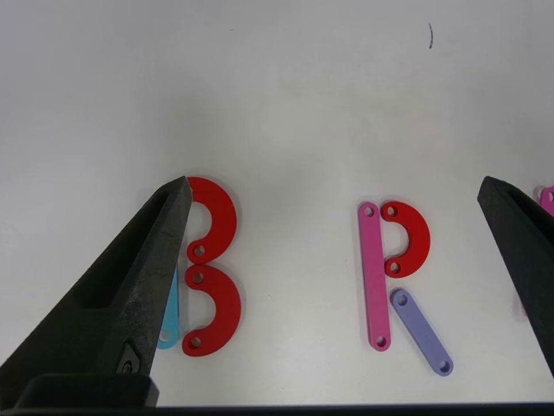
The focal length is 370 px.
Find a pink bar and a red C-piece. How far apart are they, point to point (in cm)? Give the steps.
Pink bar: at (367, 212), depth ~ 34.0 cm
Red C-piece: at (398, 212), depth ~ 34.3 cm
Difference in the image plane ~ 2.9 cm
Depth difference = 34.3 - 34.0 = 0.3 cm
Total distance = sqrt(difference in the image plane**2 + depth difference**2) = sqrt(2.9**2 + 0.3**2) = 2.9 cm
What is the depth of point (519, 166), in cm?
37.5
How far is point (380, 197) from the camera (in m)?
0.345
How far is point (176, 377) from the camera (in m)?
0.296
